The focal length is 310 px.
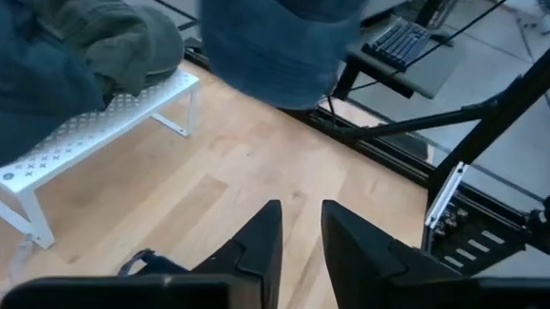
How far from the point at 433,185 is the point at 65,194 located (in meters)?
0.73

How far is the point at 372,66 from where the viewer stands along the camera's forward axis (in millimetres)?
993

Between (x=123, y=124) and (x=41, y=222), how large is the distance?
0.522 ft

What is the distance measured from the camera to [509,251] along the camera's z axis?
704mm

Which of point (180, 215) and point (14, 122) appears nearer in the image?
point (14, 122)

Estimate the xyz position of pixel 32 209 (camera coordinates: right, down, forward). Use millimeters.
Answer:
(-287, 66, 356)

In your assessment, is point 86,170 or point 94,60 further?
point 86,170

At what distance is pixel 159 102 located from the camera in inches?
18.83

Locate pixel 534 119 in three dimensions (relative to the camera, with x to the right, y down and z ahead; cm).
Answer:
(300.9, -40.1, 356.1)

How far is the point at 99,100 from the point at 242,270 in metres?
0.40

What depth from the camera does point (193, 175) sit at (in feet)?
1.88

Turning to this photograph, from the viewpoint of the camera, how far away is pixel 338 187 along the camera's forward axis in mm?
654

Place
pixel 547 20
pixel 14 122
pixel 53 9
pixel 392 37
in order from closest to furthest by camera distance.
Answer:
pixel 14 122 < pixel 53 9 < pixel 392 37 < pixel 547 20

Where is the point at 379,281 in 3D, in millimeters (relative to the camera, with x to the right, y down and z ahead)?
(21, 25, 61)

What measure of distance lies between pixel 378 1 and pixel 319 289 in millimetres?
1145

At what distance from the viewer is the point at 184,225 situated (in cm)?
49.9

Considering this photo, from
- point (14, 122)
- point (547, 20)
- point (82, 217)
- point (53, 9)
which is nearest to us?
point (14, 122)

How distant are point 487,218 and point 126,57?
2.607ft

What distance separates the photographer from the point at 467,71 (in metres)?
3.65

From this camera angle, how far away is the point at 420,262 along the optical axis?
64 mm

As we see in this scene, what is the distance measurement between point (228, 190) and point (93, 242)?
22.9 centimetres

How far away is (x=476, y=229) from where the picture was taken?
2.364 ft

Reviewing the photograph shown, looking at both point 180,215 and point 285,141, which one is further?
point 285,141
